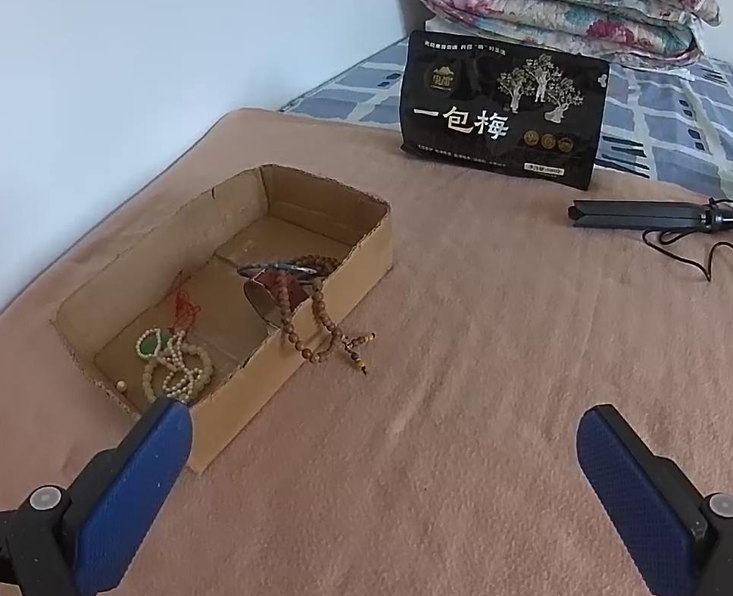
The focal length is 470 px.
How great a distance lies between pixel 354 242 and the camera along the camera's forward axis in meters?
0.433

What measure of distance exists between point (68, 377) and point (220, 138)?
409mm

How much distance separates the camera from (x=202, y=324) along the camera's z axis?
376 millimetres

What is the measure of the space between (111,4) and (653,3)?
104.7 cm

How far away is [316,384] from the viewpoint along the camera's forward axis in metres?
0.334

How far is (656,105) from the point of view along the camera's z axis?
702 mm

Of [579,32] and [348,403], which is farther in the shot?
[579,32]

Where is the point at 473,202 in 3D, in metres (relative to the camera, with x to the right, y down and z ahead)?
(0.115, -0.102, 0.482)

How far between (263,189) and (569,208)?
319 mm

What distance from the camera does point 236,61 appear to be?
642mm

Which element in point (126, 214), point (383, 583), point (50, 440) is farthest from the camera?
point (126, 214)

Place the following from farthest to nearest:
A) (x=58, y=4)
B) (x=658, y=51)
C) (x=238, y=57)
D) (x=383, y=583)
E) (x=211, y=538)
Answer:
(x=658, y=51)
(x=238, y=57)
(x=58, y=4)
(x=211, y=538)
(x=383, y=583)

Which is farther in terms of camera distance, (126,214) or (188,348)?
(126,214)

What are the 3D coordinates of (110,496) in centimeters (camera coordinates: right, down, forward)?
(-4.8, 3.8, 7.3)

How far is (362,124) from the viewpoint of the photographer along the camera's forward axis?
2.183 ft

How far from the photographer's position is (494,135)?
0.492 meters

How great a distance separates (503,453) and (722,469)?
166 millimetres

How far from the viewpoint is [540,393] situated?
0.311 metres

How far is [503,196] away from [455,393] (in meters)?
0.257

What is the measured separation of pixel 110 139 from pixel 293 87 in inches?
15.36

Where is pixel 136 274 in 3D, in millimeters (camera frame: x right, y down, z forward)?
(-203, -18, 376)

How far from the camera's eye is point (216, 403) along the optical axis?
265 millimetres

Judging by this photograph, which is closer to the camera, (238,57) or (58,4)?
(58,4)
